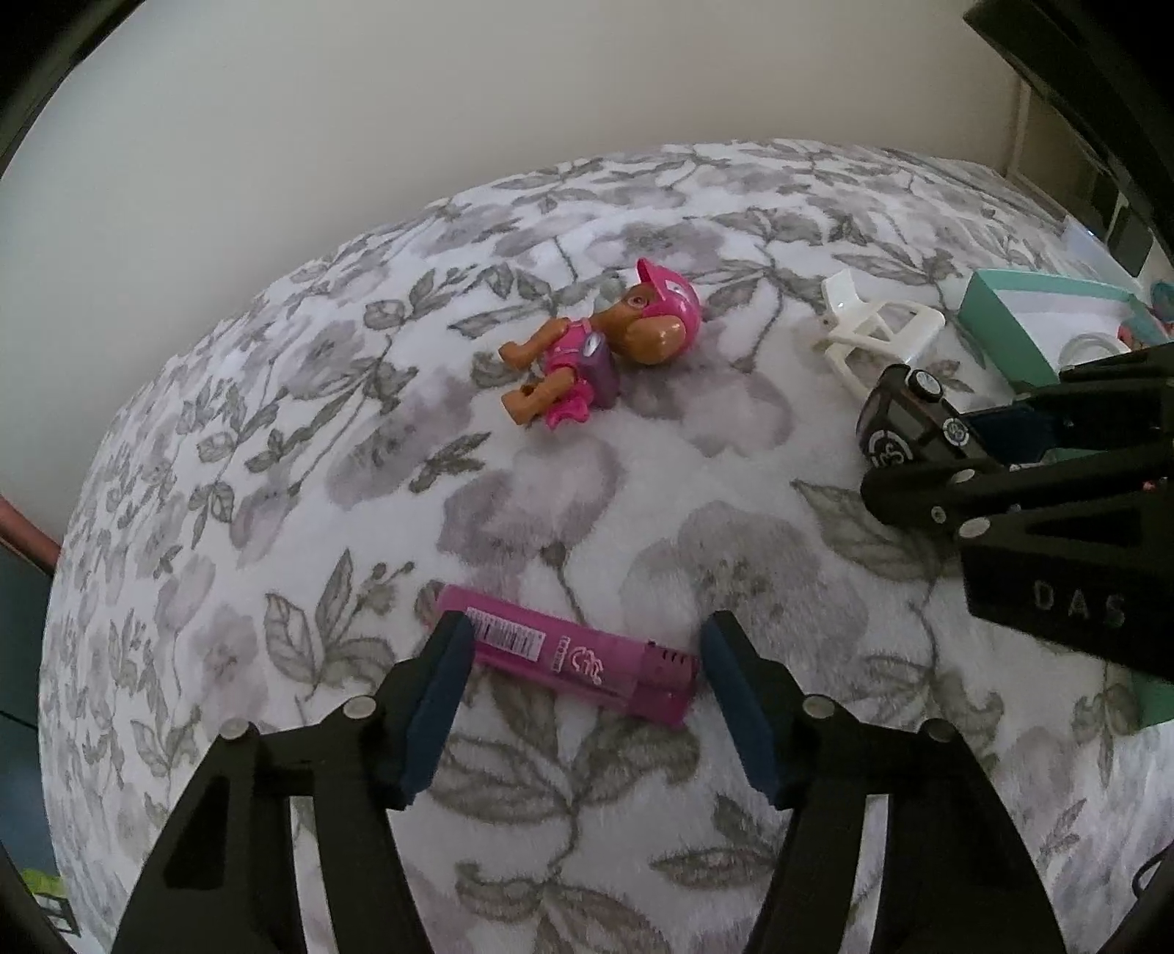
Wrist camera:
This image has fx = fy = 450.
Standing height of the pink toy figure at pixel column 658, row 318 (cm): 3.3
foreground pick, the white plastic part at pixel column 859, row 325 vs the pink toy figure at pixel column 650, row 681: pink toy figure
